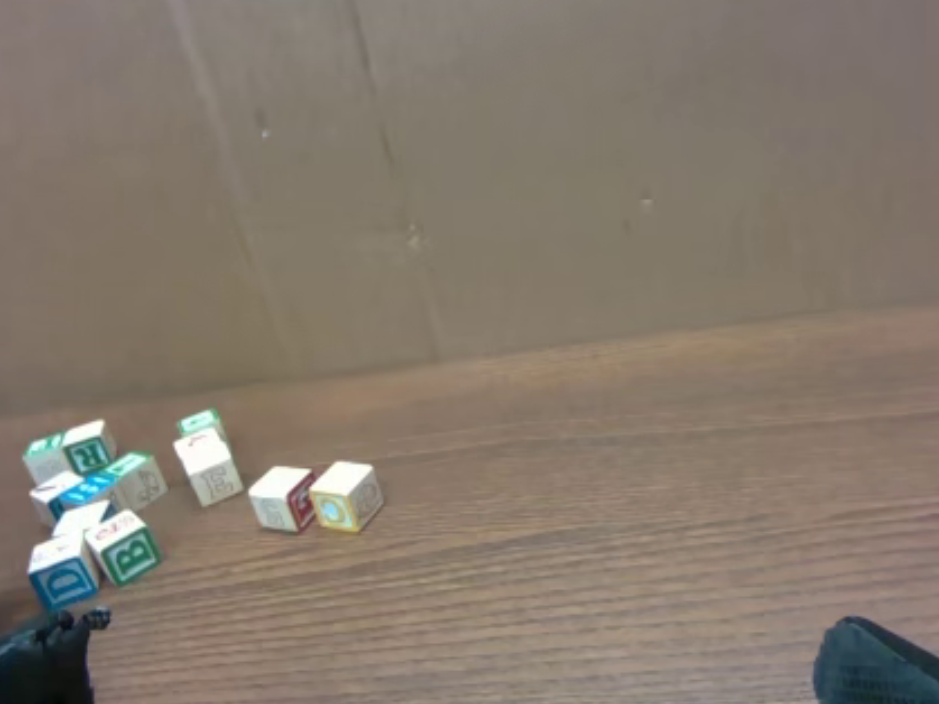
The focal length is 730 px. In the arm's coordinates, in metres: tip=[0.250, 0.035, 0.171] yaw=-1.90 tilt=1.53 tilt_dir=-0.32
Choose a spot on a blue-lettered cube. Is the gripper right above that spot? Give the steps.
Blue-lettered cube: pixel (61, 563)
Spot straight below the gripper: below the image
Offset right in the image ≈ -0.282 m
Offset up in the image ≈ 0.265 m
Image right, in the arm's axes = (cos(yaw), sin(yaw)) = (cos(-1.90), sin(-1.90)) = (-0.323, -0.946)
Image up, in the arm's axes = (-sin(yaw), cos(yaw)) = (0.946, -0.323)
Move = offset right · image right + offset up · image up = -0.282 · (-0.323, -0.946) + 0.265 · (0.946, -0.323) = (0.342, 0.181) m
Goal = tip + move = (0.250, 0.035) + (0.342, 0.181) = (0.592, 0.216) m
Distance to move = √(0.342² + 0.181²) = 0.387 m
Lined up (within 0.02 m)? 0.387 ≥ 0.02, so no
